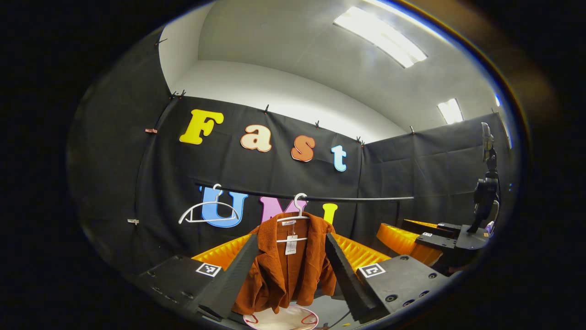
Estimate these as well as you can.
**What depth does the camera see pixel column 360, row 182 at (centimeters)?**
104.0

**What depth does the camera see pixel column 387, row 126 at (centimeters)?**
245.9

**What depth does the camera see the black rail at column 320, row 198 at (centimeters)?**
47.2

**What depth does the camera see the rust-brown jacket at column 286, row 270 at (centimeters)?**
41.5

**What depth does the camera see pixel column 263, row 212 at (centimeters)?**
92.3

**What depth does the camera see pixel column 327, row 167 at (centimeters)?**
116.8

